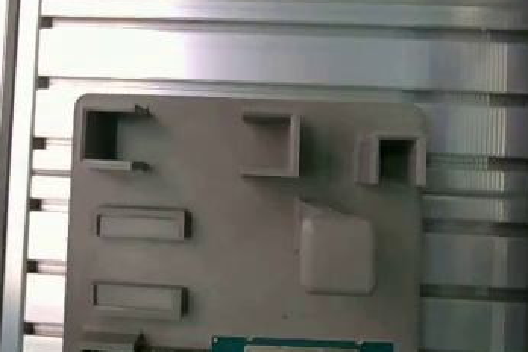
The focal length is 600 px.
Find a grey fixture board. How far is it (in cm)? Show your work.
Pixel: (229, 217)
Edges: (67, 259), (419, 271)
Span in pixels = sqrt((419 - 67)^2 + (271 - 259)^2) = 352 px
Actual span ≈ 21.6 cm
Depth = focal length * actual span / span in pixels = 600 * 21.6 / 352 = 36.8 cm
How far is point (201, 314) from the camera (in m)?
0.367
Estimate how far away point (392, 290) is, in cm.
36.1
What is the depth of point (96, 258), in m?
0.373
